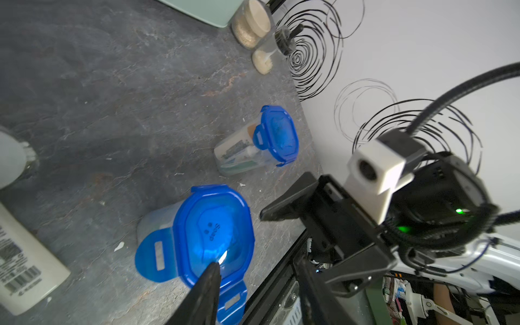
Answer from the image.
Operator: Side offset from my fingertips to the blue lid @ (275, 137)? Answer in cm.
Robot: Estimate: 2.5 cm right.
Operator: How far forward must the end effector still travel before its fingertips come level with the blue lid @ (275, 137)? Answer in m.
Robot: About 0.187 m along the axis.
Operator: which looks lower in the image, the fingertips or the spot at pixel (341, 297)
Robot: The spot at pixel (341, 297) is lower in the image.
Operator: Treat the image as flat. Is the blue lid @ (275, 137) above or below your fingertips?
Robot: In the image, the blue lid @ (275, 137) is above the fingertips.
